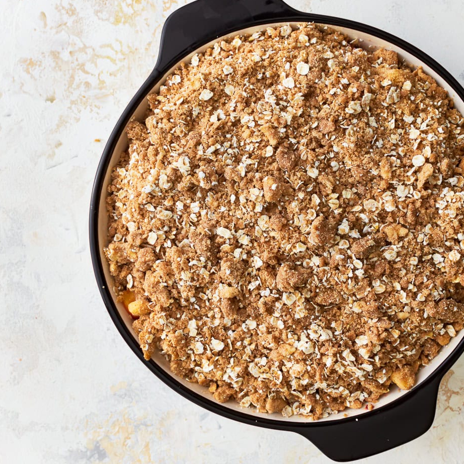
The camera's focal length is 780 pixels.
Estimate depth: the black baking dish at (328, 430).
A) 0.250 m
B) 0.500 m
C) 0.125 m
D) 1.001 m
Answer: B
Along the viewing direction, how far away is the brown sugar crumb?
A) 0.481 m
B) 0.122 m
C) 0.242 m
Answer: A
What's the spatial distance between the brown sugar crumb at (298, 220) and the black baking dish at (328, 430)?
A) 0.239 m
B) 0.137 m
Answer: B
